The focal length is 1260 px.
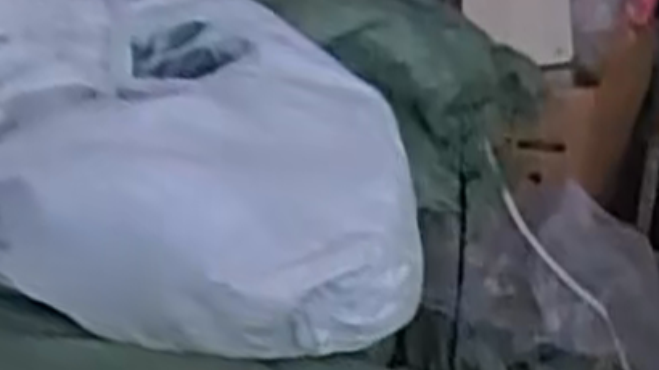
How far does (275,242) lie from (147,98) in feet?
0.668

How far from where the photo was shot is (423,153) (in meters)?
1.601

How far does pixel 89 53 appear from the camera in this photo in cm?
131.9

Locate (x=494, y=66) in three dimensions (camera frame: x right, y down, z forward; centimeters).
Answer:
(22.4, -16.0, 172.1)

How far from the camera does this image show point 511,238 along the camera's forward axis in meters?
1.729

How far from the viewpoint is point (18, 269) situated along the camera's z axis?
1.215m

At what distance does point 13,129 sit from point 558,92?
0.827 m

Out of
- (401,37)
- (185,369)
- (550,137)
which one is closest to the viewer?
(185,369)

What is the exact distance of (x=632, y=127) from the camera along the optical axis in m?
1.918

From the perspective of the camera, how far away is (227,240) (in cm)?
121.2

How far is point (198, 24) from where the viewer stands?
140.0cm

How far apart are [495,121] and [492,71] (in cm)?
6.8

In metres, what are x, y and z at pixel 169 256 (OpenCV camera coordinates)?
(-0.154, 0.069, 1.217)

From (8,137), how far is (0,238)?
0.361 feet

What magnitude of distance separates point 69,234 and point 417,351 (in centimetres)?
51.7

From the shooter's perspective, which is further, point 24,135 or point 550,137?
point 550,137

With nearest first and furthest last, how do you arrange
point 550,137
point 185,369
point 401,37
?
1. point 185,369
2. point 401,37
3. point 550,137

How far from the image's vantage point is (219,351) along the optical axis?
1227 mm

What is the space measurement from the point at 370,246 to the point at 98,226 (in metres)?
0.267

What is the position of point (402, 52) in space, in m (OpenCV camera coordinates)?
(0.089, -0.161, 1.550)

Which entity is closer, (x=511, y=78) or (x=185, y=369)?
(x=185, y=369)

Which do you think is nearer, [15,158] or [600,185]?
[15,158]

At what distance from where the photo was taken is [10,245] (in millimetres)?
1221
